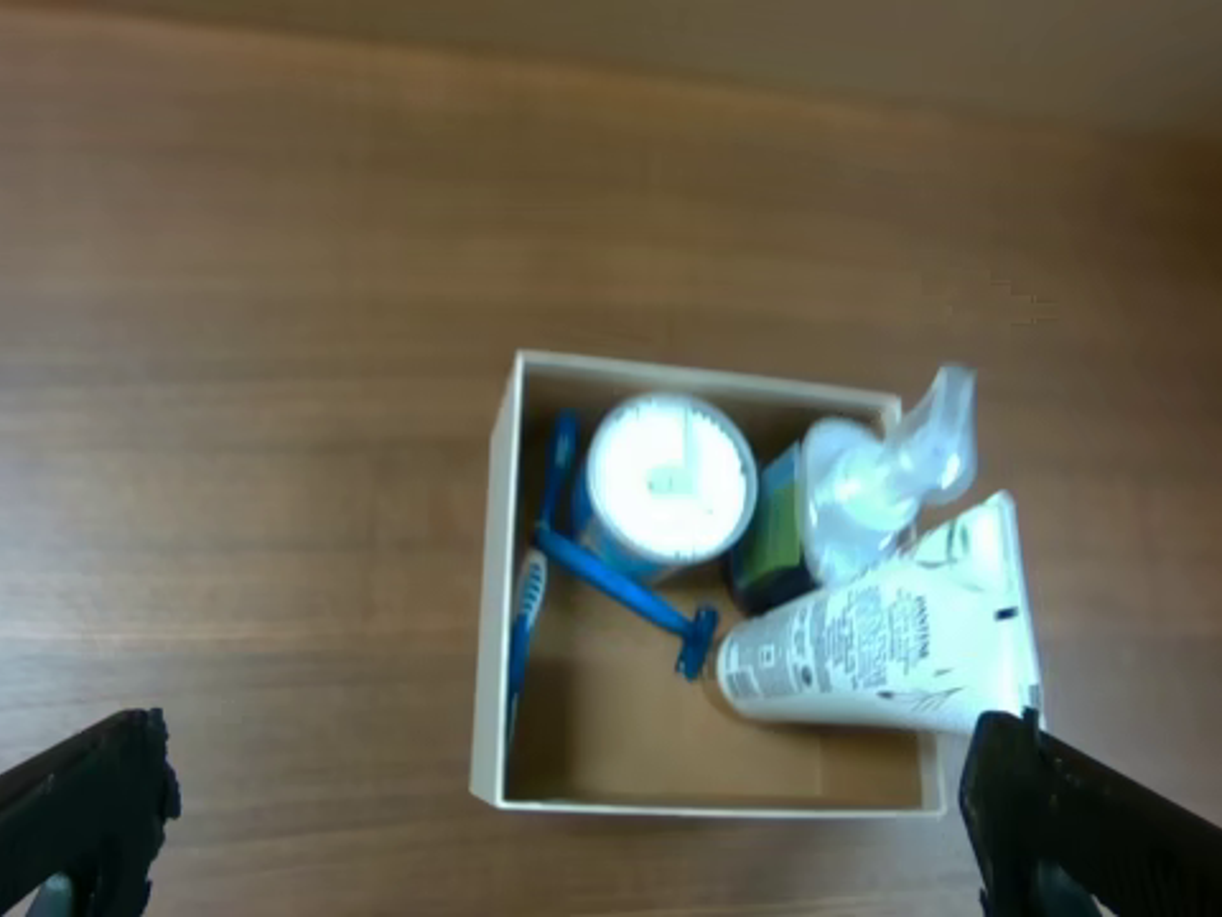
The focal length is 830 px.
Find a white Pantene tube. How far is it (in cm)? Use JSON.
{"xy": [894, 650], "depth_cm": 28.6}
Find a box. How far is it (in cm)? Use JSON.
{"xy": [630, 747], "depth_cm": 41.5}
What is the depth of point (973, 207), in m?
0.583
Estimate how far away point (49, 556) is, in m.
0.393
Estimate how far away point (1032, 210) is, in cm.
59.3
